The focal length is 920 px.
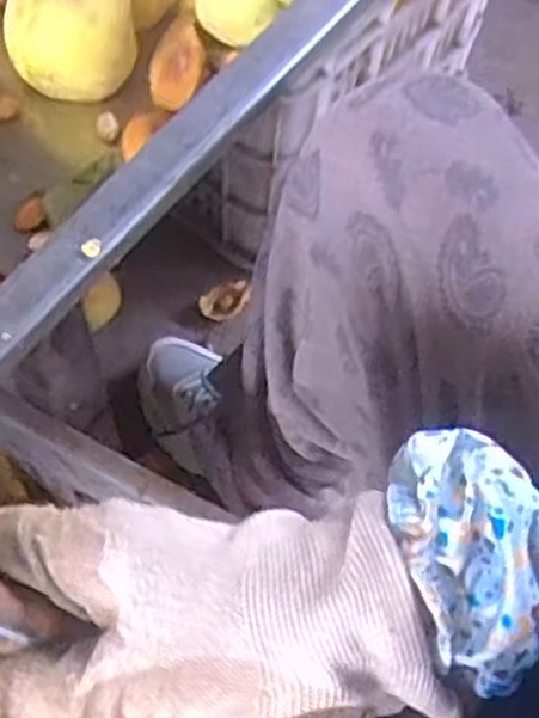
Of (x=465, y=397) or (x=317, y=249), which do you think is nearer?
(x=465, y=397)

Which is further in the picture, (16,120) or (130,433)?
(130,433)

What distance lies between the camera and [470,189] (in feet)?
1.181

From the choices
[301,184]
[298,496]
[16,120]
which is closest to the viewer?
[301,184]

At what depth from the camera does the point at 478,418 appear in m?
0.372

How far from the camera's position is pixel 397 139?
0.367 metres

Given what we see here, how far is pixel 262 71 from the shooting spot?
1.360 ft

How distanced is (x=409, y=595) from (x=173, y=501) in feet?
0.872

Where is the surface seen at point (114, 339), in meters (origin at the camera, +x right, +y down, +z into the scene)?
(-0.146, -0.017, 0.863)

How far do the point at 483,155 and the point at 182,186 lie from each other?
0.391ft

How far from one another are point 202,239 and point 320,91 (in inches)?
8.82

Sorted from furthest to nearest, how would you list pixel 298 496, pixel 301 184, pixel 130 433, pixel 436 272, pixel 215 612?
pixel 130 433 → pixel 298 496 → pixel 301 184 → pixel 436 272 → pixel 215 612

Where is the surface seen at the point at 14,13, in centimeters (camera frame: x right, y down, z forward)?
(-12.0, -16.1, 44.0)

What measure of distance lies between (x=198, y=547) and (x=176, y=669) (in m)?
0.035

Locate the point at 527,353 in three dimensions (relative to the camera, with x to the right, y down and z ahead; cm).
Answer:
(9.8, -0.2, 36.3)

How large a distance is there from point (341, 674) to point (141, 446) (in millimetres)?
574

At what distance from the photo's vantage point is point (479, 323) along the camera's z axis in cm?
36.4

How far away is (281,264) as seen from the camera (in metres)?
0.438

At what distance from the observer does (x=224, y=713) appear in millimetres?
254

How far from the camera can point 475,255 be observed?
1.182 ft

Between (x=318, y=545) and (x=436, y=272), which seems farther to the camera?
(x=436, y=272)

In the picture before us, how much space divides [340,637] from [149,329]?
630 millimetres

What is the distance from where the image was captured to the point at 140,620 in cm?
25.0
